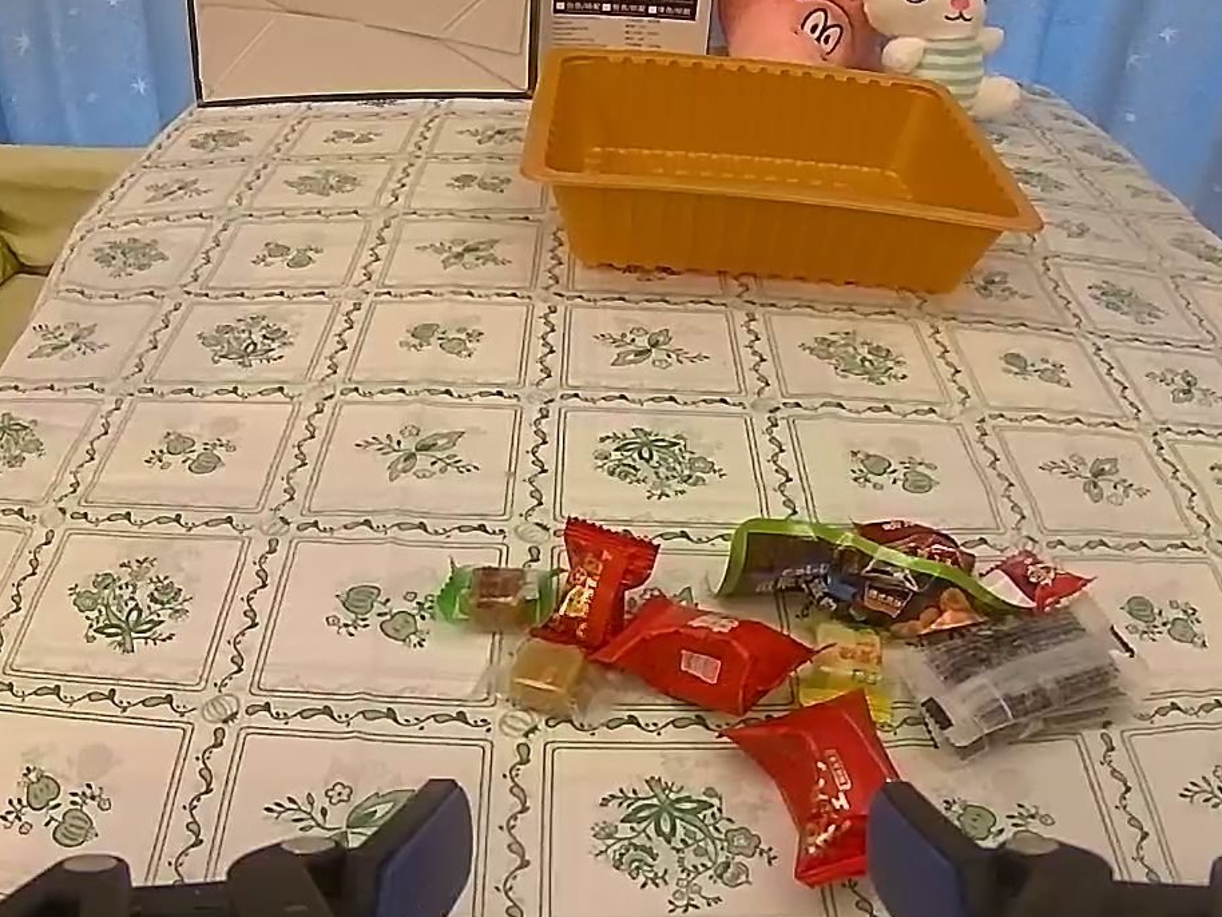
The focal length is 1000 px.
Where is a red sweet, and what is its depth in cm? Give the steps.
Location: (603, 566)
Opposite edges: (580, 645), (614, 531)
Span in pixels = sqrt((614 - 580)^2 + (645 - 531)^2) = 119 px
Physical span: about 4.3 cm
Distance = focal length * physical span / span in pixels = 1000 * 4.3 / 119 = 36.1 cm
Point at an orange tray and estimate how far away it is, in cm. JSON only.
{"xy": [908, 167], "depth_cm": 63.2}
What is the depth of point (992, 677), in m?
0.321
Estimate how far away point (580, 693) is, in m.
0.330
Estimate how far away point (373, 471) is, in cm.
39.8
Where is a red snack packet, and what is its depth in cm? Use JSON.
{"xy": [826, 759], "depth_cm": 28.4}
